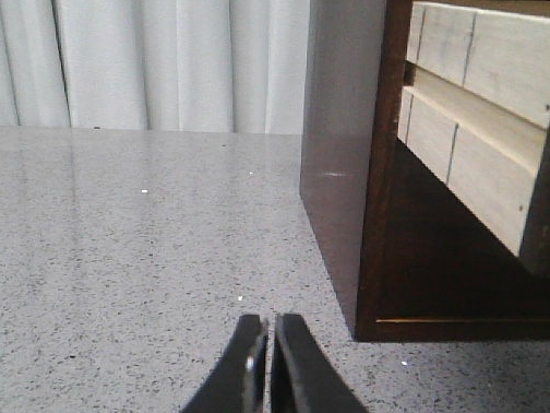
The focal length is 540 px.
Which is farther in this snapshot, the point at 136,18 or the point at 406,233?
the point at 136,18

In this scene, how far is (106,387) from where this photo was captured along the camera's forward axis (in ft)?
0.850

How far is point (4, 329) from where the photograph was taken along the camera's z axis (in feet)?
0.984

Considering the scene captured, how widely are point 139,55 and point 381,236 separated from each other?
536 millimetres

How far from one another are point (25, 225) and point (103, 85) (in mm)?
342

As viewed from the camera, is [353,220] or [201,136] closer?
[353,220]

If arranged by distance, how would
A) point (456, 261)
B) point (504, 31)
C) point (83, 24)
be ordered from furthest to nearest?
point (83, 24)
point (456, 261)
point (504, 31)

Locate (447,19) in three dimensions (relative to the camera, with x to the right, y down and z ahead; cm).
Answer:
(6.4, -7.0, 20.1)

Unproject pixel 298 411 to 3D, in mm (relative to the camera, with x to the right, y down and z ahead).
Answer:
(3, 29, 77)

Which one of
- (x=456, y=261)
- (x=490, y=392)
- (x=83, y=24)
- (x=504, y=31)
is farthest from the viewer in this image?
(x=83, y=24)

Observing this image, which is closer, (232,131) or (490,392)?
(490,392)

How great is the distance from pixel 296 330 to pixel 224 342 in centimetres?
20.1

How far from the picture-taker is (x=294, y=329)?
10.4 centimetres

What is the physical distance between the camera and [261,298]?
0.340 metres

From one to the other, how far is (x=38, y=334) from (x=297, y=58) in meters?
0.524

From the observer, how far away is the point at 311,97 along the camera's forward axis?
0.465 m

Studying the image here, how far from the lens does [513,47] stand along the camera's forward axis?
0.152 meters

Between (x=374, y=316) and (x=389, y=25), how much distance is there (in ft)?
0.491

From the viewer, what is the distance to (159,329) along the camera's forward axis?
305mm

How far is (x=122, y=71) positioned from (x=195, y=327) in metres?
0.501

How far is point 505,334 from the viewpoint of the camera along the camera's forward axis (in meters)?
0.303

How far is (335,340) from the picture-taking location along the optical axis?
300mm

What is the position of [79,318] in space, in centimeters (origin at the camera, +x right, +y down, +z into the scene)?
(-11.3, 6.4, 31.2)
